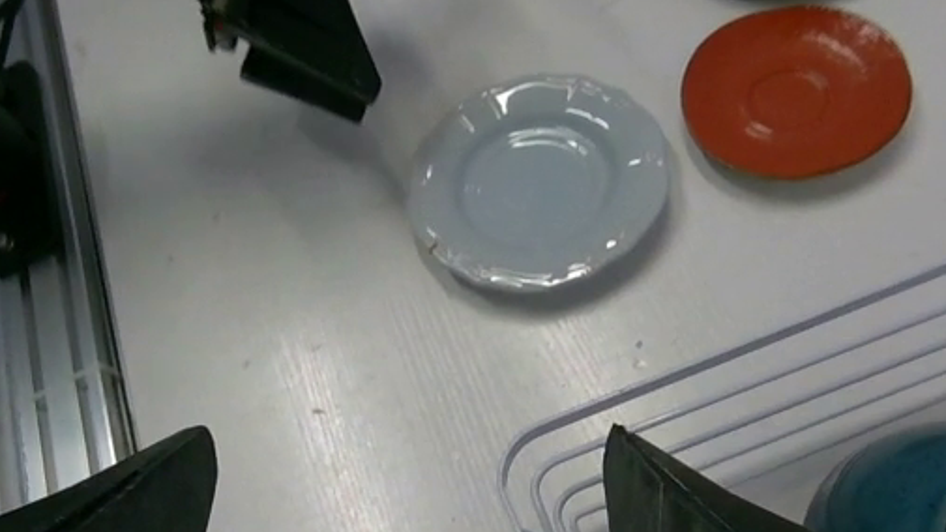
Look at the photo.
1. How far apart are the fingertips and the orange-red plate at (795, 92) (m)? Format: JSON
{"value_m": 0.376}
